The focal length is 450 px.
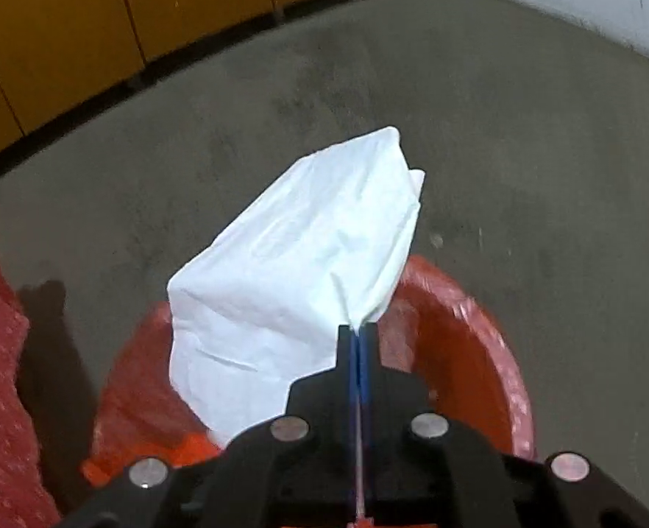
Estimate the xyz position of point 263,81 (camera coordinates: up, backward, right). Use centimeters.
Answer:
(45.5, -106.7, -15.8)

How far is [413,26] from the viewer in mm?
1195

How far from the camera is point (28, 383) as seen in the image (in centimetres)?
60.5

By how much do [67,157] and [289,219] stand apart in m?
1.08

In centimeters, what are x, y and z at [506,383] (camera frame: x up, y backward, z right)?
(-7.5, -25.5, 11.0)

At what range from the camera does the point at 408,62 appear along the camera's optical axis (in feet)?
3.44

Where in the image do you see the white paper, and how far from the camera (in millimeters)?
(300, 255), 142 millimeters

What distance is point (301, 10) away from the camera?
1.31m

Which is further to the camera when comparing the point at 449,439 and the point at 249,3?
the point at 249,3

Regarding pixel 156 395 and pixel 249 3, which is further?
pixel 249 3

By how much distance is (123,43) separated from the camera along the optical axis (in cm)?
99.3

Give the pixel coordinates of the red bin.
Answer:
(475, 336)

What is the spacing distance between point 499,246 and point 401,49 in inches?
27.78

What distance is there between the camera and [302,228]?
148 mm

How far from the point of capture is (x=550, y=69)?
0.98 m

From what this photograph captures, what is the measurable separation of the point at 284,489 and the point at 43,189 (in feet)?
3.61

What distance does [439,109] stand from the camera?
2.949 ft

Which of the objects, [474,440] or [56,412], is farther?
[56,412]
